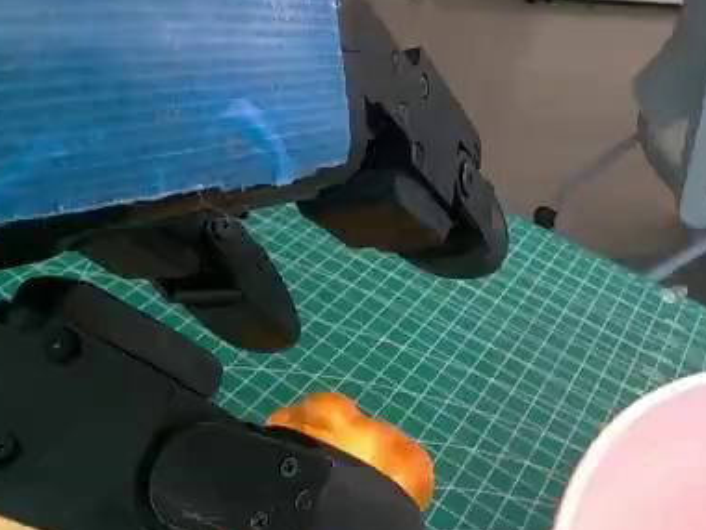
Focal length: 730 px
Estimate how far from the lens the spot at pixel (91, 523) is. Report lengths in cm. Tell me briefly. I'd say 8.2 cm.
Give the 3D distance separating the spot at pixel (136, 517) and the spot at pixel (110, 447). Report lengths in cm. Tell me briefly. Best guess: 0.9 cm.
camera distance: the spot at pixel (461, 25) less than the spot at pixel (110, 447)? No.
